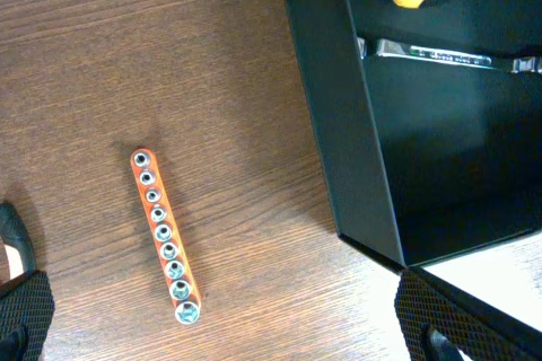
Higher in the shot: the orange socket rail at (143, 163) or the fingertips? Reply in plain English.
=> In the shot, the orange socket rail at (143, 163) appears higher than the fingertips.
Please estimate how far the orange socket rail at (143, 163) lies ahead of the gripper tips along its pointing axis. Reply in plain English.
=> The orange socket rail at (143, 163) is 145 mm ahead.
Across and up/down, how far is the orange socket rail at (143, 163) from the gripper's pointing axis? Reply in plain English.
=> The alignment correction needed for the orange socket rail at (143, 163) in the gripper frame is 54 mm left and 37 mm down.
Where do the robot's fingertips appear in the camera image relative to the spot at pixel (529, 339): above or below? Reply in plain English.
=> In the camera image, the robot's fingertips are above the spot at pixel (529, 339).
